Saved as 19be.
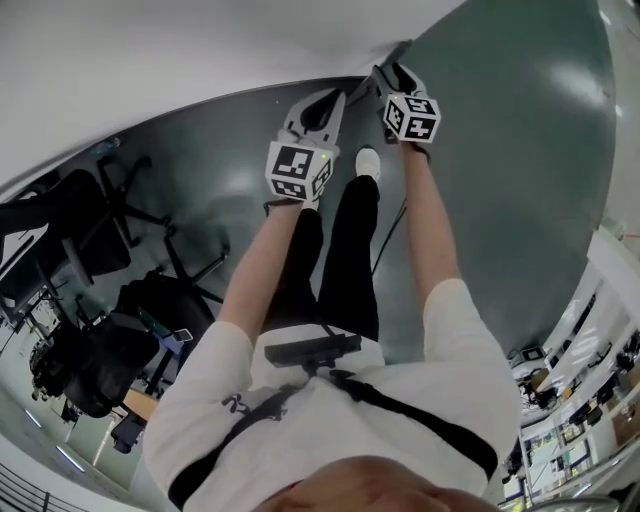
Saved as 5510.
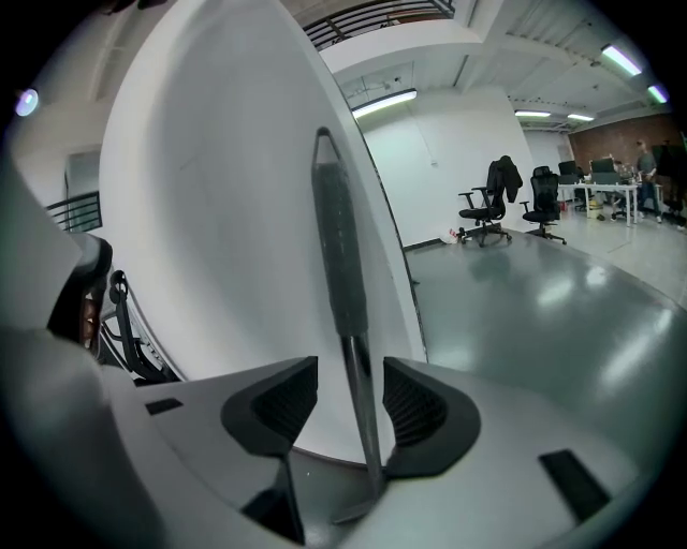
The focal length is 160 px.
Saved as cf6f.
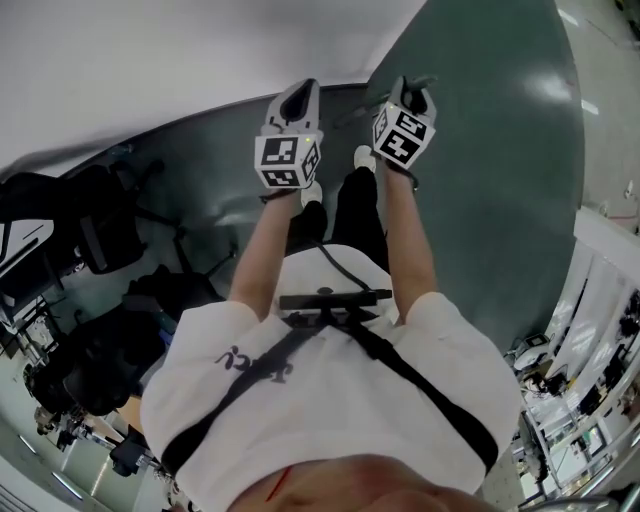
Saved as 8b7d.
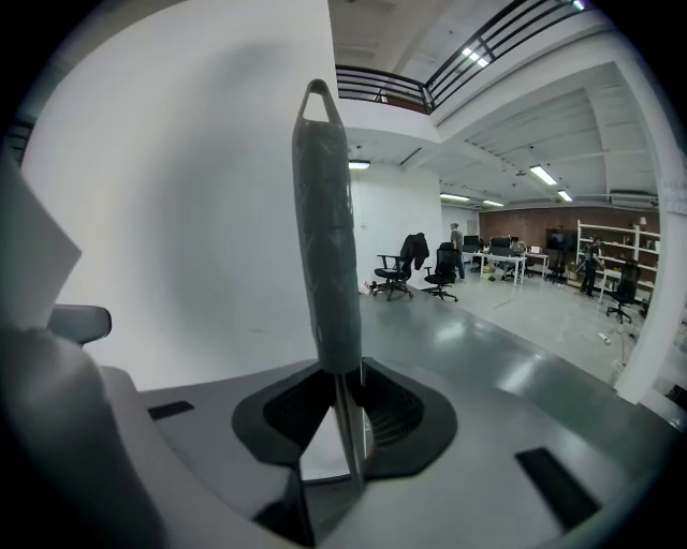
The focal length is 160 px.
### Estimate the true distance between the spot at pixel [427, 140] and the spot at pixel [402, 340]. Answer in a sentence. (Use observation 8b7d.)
The estimated distance from the spot at pixel [402, 340] to the spot at pixel [427, 140] is 8.4 feet.

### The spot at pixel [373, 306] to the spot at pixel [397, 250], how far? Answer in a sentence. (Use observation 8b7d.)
Taking depth into account, the spot at pixel [373, 306] and the spot at pixel [397, 250] are 4.7 feet apart.

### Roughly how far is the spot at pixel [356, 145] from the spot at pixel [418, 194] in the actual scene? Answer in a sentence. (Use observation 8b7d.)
The spot at pixel [356, 145] and the spot at pixel [418, 194] are 5.9 feet apart.

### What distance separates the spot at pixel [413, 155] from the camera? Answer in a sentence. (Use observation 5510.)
Seen from the camera, the spot at pixel [413, 155] lies at a depth of 7.0 feet.

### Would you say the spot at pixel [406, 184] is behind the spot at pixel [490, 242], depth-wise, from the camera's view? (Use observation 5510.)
yes

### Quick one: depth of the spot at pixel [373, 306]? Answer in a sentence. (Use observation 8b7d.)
The spot at pixel [373, 306] appears at a camera distance of 8.3 feet.

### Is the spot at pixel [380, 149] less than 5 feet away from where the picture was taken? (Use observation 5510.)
no

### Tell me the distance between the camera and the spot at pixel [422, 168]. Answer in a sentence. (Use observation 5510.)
The spot at pixel [422, 168] is at a depth of 7.1 feet.

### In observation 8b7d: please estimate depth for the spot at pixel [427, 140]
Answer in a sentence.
Along the camera's viewing axis, the spot at pixel [427, 140] is 5.4 feet out.

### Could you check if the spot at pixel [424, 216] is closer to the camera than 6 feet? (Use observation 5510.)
no

